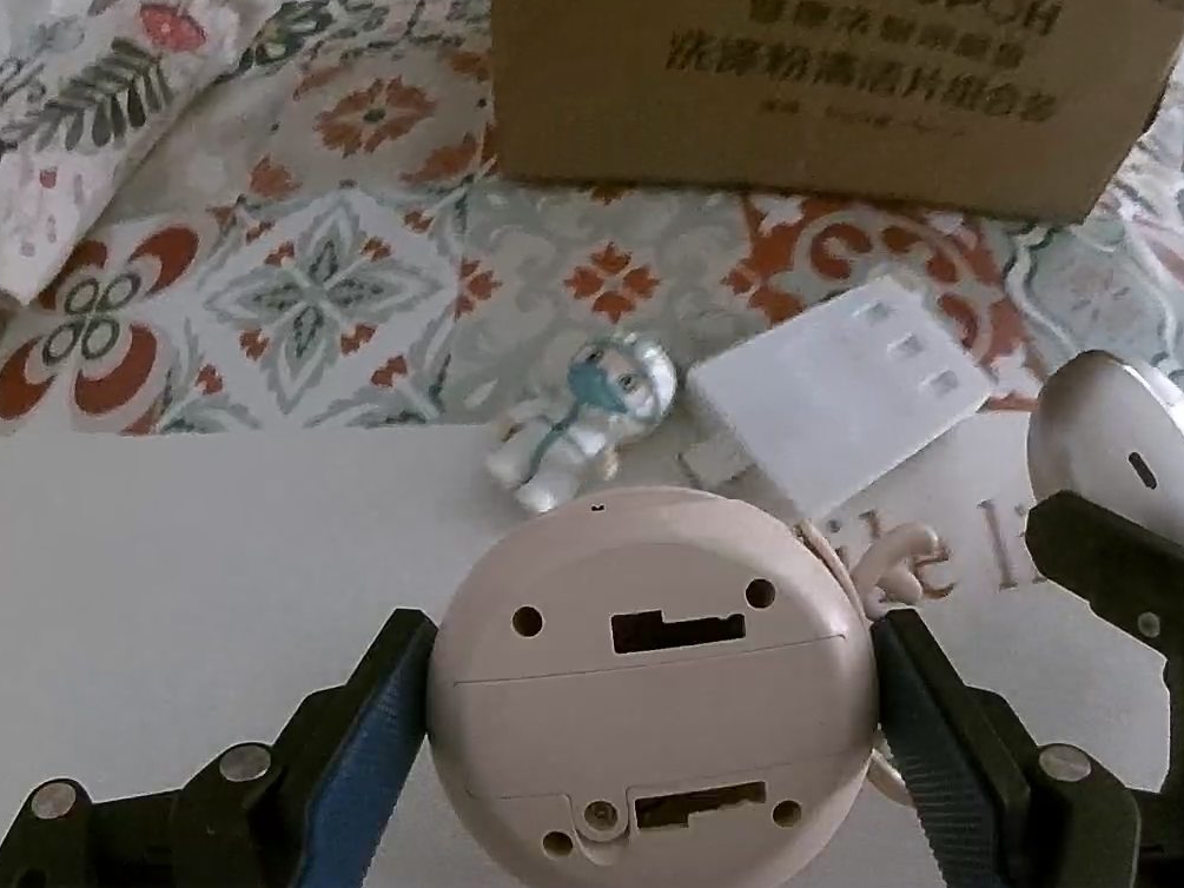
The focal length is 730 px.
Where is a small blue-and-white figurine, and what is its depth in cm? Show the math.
Location: (559, 443)
Edge pixels: (510, 489), (665, 350)
Apparent size = √((665 - 510)² + (489 - 350)²) = 208 px
True size ≈ 4.9 cm
Depth = focal length · true size / apparent size = 730 · 4.9 / 208 = 17.2 cm
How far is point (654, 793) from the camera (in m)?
0.095
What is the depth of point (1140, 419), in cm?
12.9
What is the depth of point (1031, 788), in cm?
7.0
